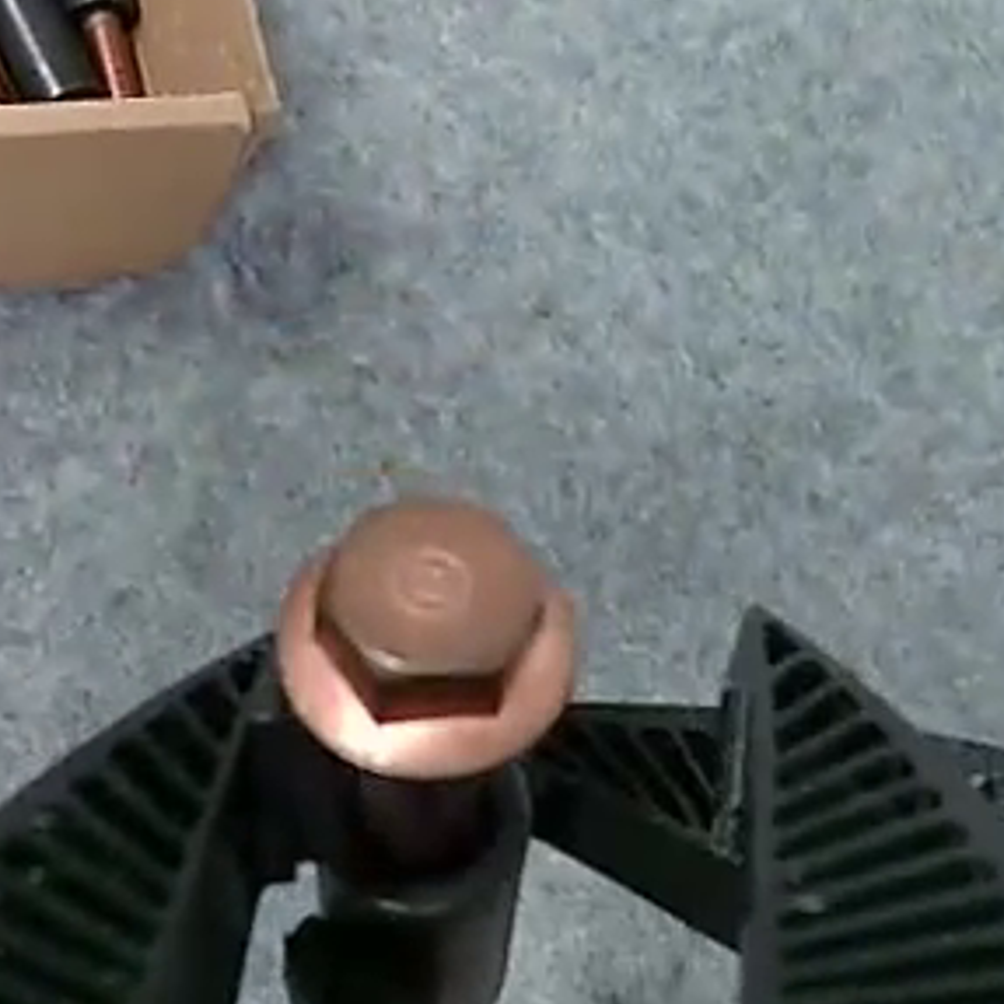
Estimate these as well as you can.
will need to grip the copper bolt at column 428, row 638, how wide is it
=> 2.0 centimeters
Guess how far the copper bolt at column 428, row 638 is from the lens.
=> 11.1 centimeters
